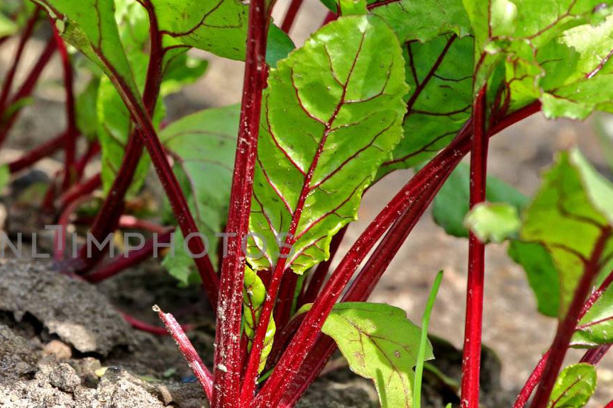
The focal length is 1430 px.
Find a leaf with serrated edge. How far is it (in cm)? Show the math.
Position in the image: (322, 138)
Endpoints: (272, 265), (370, 18)
Apparent size = sqrt((370 - 272)^2 + (265 - 18)^2) = 266 px
Physical size: about 7.5 cm
Distance = focal length * physical size / apparent size = 1430 * 7.5 / 266 = 40.3 cm
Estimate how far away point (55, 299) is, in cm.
47.4
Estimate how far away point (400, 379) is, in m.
0.409
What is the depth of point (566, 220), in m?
0.340
